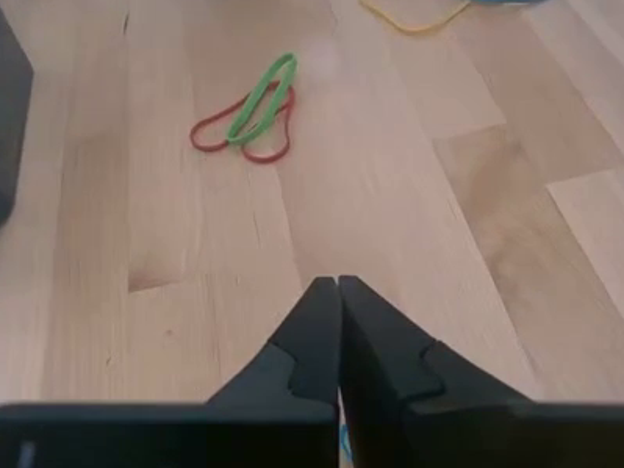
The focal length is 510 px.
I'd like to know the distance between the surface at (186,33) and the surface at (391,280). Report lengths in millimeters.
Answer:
263 millimeters
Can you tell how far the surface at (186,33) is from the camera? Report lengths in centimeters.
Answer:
39.1 centimeters
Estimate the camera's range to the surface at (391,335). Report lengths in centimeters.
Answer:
8.0 centimeters
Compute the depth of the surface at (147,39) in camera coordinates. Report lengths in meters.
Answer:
0.393 meters
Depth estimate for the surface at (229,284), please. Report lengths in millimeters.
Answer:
268 millimeters
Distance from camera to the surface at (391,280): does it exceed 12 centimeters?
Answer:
Yep
